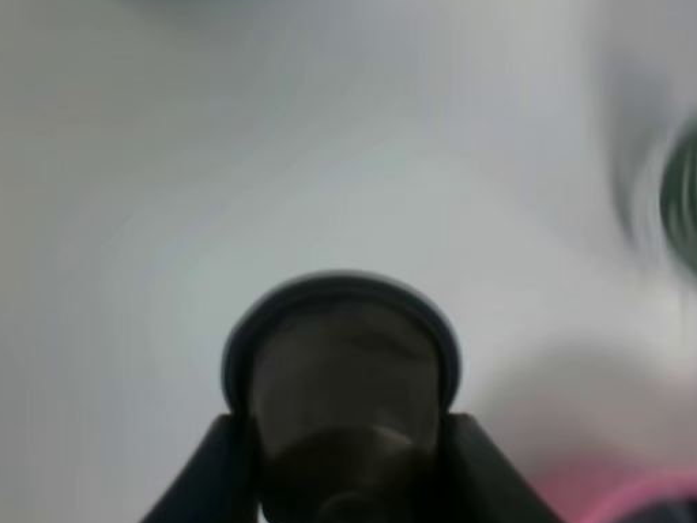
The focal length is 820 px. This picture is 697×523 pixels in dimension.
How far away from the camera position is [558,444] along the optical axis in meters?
0.284

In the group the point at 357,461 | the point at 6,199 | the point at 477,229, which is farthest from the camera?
the point at 477,229

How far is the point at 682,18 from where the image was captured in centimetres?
29.7

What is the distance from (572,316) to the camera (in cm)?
28.7

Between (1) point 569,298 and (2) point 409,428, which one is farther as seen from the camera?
(1) point 569,298

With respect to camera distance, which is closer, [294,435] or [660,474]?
[294,435]

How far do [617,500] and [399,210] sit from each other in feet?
0.396

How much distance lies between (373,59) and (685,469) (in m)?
0.177

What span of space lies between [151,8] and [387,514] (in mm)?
213

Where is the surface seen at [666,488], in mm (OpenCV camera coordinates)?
(106, 76, 281)

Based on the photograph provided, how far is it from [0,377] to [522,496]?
0.207 metres

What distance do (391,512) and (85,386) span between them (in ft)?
0.605

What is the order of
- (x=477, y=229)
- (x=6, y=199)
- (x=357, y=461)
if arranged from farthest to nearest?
(x=477, y=229)
(x=6, y=199)
(x=357, y=461)

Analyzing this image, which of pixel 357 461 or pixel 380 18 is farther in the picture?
pixel 380 18

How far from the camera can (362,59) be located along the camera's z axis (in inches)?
10.99

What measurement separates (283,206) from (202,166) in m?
0.030

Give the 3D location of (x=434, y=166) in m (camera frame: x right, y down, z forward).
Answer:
(0.029, -0.032, 0.282)

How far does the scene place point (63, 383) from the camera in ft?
0.848

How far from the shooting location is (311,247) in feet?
0.898

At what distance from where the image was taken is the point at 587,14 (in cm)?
29.3

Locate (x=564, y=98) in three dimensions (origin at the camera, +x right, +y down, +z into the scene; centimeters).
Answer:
(7.5, -5.6, 29.0)

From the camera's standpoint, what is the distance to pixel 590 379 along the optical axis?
287 millimetres

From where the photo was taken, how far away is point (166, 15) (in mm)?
269
